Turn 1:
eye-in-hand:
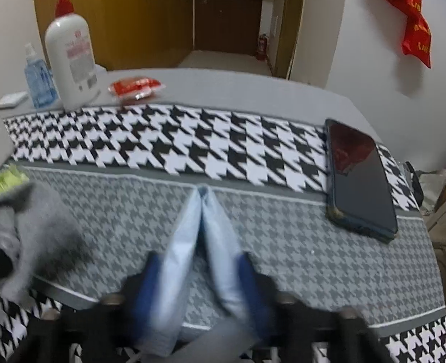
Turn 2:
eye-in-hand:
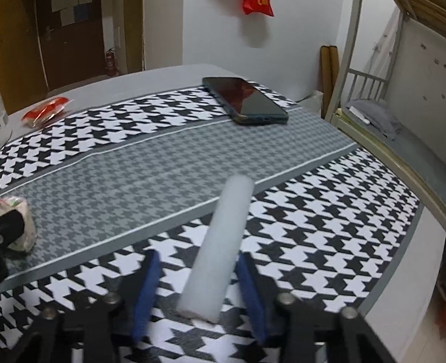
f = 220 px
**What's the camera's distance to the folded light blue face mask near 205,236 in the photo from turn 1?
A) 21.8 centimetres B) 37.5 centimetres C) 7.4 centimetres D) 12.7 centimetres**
D)

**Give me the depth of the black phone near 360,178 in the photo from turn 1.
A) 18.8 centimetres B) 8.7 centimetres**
A)

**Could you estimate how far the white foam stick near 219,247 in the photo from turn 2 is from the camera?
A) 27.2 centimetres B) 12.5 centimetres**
B)

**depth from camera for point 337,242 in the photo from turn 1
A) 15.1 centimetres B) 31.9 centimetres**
A)

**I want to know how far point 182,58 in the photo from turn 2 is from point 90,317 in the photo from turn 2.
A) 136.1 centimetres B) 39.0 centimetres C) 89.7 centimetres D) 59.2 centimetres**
A)

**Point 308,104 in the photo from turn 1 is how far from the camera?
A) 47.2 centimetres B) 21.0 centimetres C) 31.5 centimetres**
C)

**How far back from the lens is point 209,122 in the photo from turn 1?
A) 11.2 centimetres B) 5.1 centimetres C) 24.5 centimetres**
C)

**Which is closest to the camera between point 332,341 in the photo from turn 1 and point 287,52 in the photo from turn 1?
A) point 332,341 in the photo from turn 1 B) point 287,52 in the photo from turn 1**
A)

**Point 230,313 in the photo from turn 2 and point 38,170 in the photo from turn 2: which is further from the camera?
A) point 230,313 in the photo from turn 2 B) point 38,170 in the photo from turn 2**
B)

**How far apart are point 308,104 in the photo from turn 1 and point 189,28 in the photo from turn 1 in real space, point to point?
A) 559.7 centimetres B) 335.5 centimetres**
B)

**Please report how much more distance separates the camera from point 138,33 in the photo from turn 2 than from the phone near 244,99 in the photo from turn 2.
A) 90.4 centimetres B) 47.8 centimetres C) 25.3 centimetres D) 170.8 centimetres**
D)

